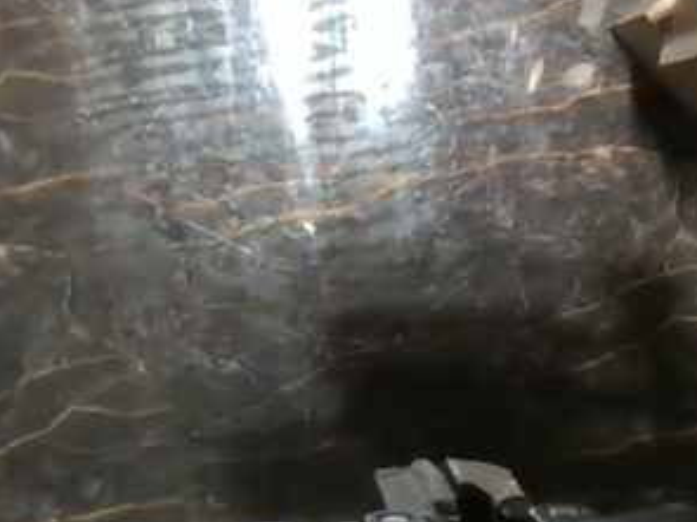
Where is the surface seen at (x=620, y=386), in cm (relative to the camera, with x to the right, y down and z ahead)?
(11.4, 5.3, 46.3)

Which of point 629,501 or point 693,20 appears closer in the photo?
point 693,20

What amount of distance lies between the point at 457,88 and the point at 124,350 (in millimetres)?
180

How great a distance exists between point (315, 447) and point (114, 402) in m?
0.089

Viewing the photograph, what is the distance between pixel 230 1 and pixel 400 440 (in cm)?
19.9

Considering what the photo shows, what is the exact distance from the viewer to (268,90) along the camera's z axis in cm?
44.6

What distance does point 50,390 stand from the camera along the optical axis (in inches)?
17.96

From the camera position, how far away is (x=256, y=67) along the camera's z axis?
0.445 m

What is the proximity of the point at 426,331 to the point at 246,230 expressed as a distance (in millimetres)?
88

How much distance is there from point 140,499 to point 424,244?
166 millimetres

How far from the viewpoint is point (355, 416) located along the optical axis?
18.16 inches

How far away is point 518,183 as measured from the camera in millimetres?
453

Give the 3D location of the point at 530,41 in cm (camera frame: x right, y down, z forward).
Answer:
(7.4, -9.0, 44.7)

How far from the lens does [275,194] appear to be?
0.451 meters

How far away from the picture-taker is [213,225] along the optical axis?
45.1 centimetres

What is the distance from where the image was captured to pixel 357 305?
0.457 m

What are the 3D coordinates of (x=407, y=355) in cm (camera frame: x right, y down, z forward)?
(2.5, 4.0, 45.9)

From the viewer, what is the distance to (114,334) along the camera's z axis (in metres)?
0.454

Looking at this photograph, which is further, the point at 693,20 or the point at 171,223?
the point at 171,223

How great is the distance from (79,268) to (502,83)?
194mm

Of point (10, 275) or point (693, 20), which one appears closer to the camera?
point (693, 20)
